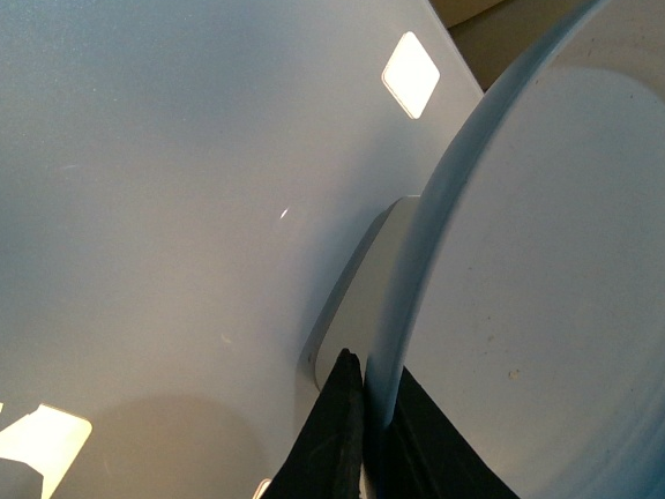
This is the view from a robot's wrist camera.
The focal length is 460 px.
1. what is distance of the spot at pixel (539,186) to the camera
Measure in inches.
5.1 in
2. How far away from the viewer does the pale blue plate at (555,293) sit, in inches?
5.7 in
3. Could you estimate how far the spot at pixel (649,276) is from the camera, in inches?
6.8 in
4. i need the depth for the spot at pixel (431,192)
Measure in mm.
89 mm
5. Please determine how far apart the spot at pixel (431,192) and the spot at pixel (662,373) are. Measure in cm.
17.1 cm
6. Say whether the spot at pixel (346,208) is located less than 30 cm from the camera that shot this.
no
